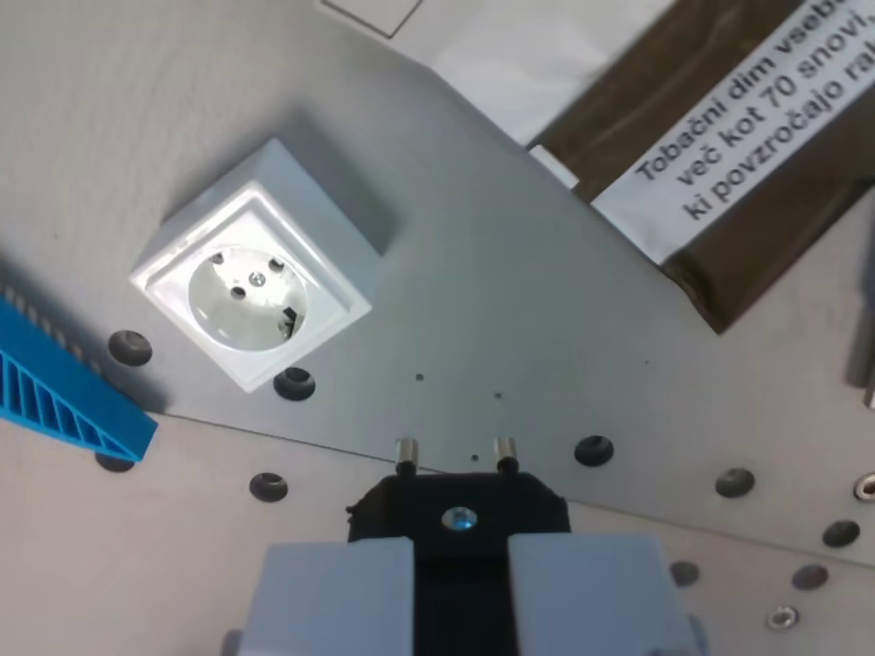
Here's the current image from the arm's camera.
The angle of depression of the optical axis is 62°.
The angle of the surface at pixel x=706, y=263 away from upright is 73°.
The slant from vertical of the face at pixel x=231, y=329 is 24°.
